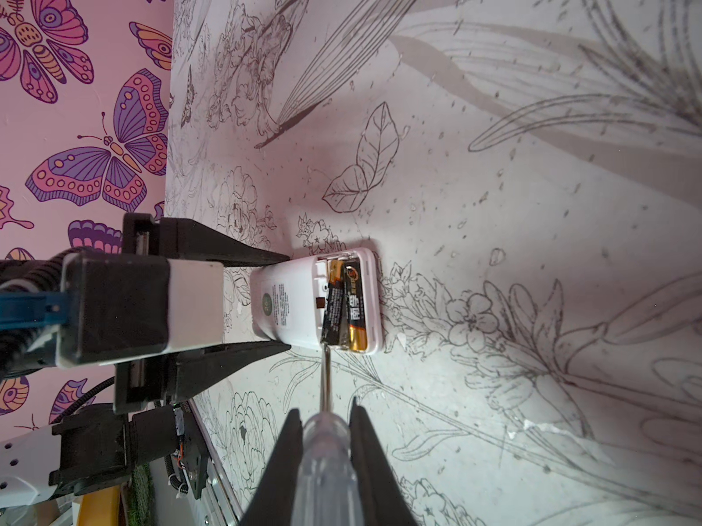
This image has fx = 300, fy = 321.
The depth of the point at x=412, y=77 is 0.145 m.
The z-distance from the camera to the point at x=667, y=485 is 0.090 m.
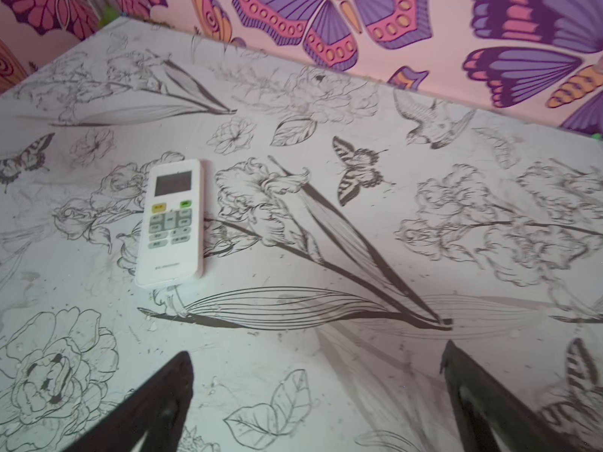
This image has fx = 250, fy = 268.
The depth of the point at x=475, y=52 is 0.311 m.
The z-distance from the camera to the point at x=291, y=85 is 0.372 m.
